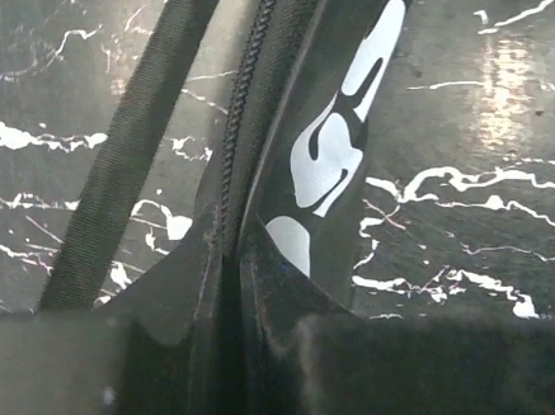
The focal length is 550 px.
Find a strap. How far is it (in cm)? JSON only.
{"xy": [153, 89], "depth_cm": 28.2}
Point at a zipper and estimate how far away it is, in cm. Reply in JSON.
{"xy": [227, 229], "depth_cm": 11.9}
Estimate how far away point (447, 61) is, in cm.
25.0
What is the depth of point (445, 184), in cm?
26.2
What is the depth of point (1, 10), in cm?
29.1
